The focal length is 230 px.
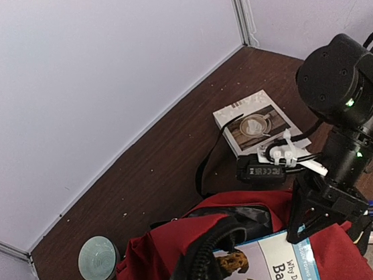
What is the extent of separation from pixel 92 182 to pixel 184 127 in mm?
333

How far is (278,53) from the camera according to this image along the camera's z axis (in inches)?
29.53

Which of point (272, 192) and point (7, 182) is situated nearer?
point (272, 192)

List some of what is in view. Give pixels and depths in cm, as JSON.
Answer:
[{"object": "coffee-cup cover", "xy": [258, 120], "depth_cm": 53.2}]

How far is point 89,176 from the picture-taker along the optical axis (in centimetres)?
66.4

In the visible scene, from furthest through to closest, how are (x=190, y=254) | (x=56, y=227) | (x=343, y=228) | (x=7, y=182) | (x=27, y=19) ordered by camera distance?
(x=56, y=227) → (x=7, y=182) → (x=27, y=19) → (x=343, y=228) → (x=190, y=254)

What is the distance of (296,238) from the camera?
0.774 ft

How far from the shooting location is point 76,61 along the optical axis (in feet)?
1.668

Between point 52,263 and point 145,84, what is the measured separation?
0.612m

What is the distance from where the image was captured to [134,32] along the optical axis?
58.1 cm

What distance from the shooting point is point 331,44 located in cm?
14.8

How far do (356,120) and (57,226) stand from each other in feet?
2.486

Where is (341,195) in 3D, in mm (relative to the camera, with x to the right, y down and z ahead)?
(146, 52, 174)

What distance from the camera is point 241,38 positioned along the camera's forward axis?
0.871 m

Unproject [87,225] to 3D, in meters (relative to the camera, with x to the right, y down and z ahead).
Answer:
(-0.278, 0.236, 0.559)

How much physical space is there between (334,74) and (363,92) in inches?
1.13

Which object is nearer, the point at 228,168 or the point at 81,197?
the point at 228,168

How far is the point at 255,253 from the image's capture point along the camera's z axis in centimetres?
25.8
